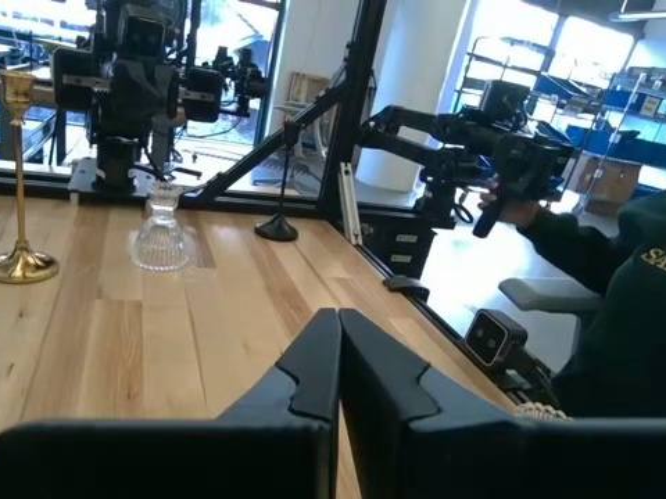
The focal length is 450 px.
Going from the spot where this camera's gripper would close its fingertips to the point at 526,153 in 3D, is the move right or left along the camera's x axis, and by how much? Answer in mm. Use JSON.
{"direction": "right", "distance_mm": 296}

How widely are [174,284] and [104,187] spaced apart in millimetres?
276

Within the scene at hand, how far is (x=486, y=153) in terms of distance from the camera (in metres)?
0.789

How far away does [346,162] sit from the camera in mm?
794

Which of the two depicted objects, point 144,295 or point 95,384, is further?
point 144,295

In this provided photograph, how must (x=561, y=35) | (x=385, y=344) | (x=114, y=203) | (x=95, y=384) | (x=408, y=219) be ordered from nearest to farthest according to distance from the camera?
(x=385, y=344)
(x=95, y=384)
(x=114, y=203)
(x=408, y=219)
(x=561, y=35)

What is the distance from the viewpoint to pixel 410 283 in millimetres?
605

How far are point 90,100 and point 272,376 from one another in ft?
1.766

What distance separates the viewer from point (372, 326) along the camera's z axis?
0.312 feet

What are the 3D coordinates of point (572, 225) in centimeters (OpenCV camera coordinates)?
(35.8, -3.6, 70.1)

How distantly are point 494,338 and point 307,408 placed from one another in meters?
0.426

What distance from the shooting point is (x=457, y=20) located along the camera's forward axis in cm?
384.1

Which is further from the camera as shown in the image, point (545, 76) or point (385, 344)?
point (545, 76)

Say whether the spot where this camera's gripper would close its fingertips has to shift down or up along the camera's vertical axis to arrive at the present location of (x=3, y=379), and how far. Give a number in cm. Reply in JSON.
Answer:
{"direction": "down", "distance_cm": 7.4}

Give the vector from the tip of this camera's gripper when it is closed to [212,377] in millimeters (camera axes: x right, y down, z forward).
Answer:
(-101, 85, 252)

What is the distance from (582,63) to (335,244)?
4.717 metres

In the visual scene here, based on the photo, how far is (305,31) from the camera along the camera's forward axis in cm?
387.6

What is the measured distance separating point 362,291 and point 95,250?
335 millimetres

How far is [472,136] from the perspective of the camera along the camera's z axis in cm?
79.4

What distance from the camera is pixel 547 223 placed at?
707 mm

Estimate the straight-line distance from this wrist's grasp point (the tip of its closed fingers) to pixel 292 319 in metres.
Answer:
0.374

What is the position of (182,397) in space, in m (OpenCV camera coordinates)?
(-0.115, 0.113, 0.333)

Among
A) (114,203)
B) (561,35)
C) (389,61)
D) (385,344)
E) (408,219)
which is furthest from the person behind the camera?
(561,35)

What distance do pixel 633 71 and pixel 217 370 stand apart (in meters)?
5.298

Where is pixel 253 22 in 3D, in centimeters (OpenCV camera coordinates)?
(-67.0, -189.2, 371.2)

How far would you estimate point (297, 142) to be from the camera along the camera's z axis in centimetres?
79.0
